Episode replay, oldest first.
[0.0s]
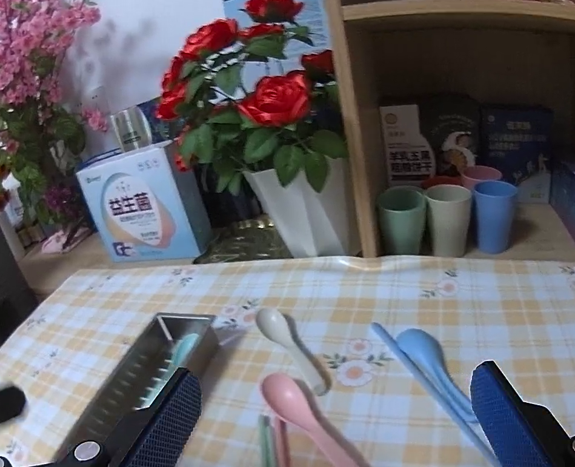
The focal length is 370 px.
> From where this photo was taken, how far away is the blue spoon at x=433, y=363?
Its depth is about 0.33 meters.
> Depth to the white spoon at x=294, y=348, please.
It's roughly 0.39 meters from the lens.
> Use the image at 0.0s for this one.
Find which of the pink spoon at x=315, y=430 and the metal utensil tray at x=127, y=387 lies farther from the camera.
The metal utensil tray, I'd say.
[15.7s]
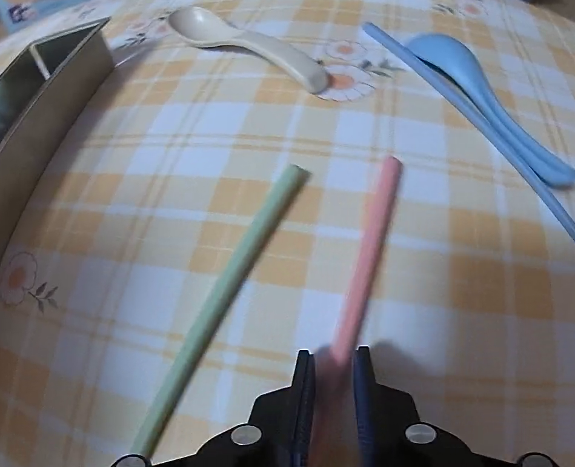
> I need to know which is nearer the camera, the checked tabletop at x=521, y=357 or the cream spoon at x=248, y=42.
It looks like the checked tabletop is nearer.
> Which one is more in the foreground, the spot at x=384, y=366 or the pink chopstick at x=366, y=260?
The spot at x=384, y=366 is in front.
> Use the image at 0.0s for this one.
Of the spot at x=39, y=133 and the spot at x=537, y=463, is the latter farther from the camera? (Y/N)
N
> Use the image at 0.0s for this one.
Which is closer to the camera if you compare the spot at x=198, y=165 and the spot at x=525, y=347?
Should be the spot at x=525, y=347.
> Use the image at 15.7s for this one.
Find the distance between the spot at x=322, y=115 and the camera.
The depth is 0.19 meters.
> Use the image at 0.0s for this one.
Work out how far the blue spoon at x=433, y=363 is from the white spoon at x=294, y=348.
Roughly 0.15 meters.
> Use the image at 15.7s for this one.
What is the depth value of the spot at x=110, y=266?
The camera is 0.16 meters from the spot at x=110, y=266.
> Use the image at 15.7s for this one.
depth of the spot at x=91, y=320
That's 0.14 meters.
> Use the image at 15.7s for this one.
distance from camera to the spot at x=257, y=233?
0.16 meters from the camera.
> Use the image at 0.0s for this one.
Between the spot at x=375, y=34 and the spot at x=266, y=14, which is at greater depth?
The spot at x=375, y=34, I'd say.
